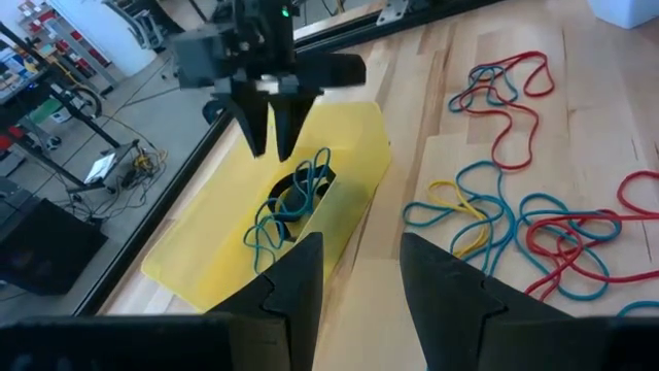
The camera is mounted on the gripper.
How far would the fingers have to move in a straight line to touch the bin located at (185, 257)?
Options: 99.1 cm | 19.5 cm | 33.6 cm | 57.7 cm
33.6 cm
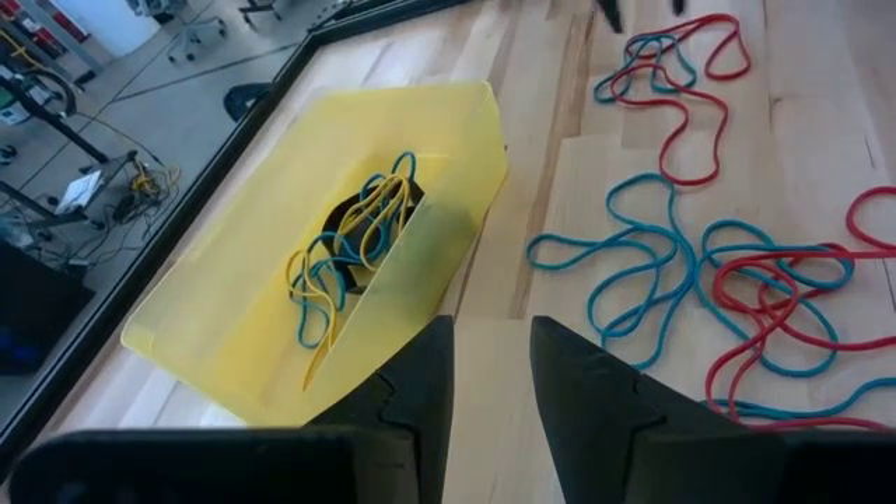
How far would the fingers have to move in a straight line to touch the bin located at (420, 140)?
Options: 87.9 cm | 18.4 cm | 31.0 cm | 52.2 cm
31.0 cm
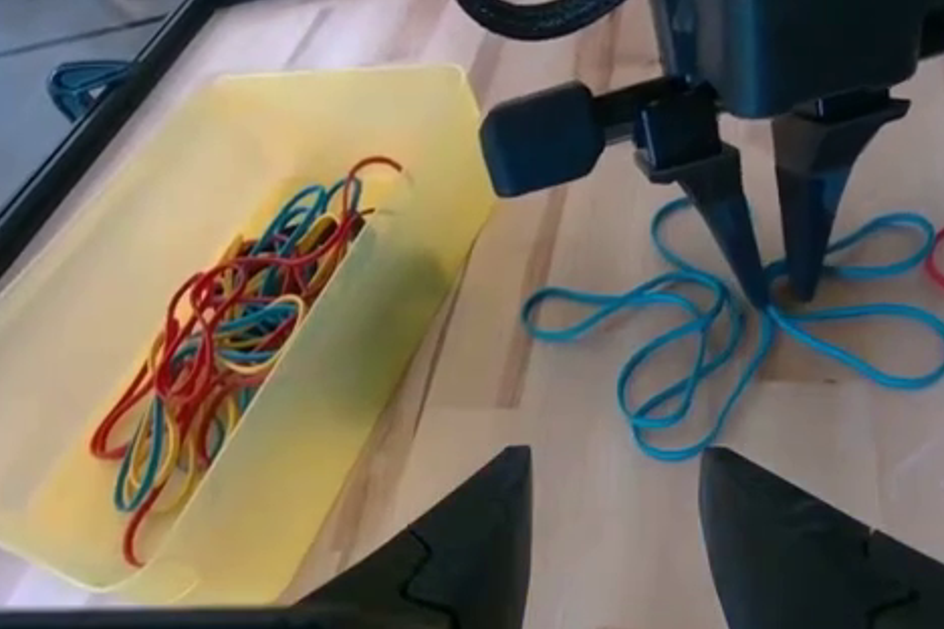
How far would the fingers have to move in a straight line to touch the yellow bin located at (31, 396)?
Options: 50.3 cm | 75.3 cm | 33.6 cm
33.6 cm
